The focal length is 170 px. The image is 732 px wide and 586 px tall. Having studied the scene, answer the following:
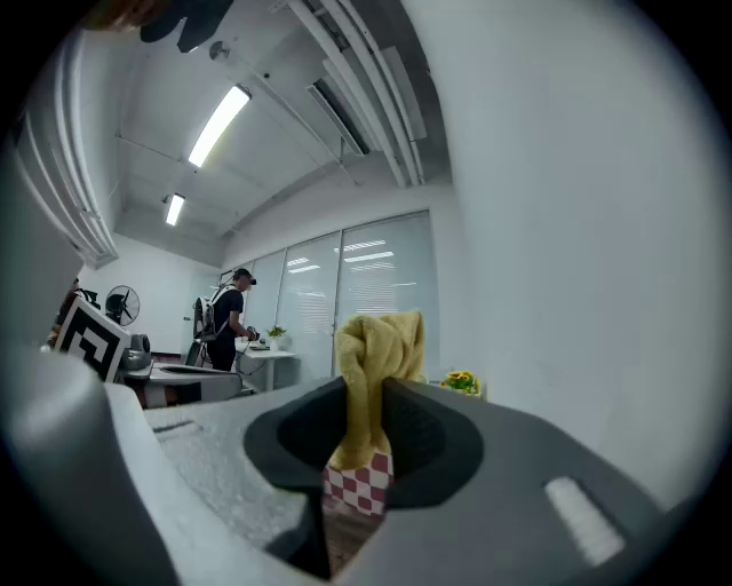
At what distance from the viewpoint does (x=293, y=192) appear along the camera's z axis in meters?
2.858

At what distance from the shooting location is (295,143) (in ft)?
6.003

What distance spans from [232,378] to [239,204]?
406.4 cm

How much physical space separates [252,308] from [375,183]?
2810 millimetres

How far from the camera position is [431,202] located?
1.654 meters

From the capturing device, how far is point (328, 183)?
249.8 centimetres

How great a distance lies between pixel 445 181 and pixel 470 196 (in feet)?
3.363

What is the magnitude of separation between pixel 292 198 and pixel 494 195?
11.062 ft

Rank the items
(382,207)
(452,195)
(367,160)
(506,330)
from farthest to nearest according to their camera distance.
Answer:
1. (367,160)
2. (382,207)
3. (452,195)
4. (506,330)

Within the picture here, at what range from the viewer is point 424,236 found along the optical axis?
63.92 inches

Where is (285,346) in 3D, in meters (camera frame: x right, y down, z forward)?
(-1.100, 0.749, 2.127)

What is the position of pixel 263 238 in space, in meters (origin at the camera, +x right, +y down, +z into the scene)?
(-2.039, -1.017, 3.020)

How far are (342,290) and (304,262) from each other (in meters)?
0.806

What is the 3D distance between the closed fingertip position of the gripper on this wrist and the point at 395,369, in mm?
25

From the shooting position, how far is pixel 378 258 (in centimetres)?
180.3

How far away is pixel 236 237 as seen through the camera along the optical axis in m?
3.836

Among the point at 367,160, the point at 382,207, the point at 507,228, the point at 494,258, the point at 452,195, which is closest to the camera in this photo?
the point at 507,228

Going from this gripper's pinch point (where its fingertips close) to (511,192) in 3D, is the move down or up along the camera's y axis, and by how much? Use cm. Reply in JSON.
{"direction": "up", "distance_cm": 30.8}

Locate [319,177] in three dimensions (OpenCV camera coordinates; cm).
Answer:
(-81.0, -190.5, 256.9)

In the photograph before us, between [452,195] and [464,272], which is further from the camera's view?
[452,195]

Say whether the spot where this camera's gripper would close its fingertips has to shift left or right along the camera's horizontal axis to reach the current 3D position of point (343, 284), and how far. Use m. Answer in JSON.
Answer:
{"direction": "left", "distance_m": 0.260}

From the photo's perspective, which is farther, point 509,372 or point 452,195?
point 452,195

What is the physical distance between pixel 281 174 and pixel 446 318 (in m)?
3.074

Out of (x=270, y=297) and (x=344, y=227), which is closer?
(x=344, y=227)

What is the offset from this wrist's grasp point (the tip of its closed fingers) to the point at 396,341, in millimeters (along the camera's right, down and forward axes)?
(26, -19, 5)

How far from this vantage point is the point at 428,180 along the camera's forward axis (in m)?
1.733

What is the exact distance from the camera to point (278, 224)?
2.871 metres
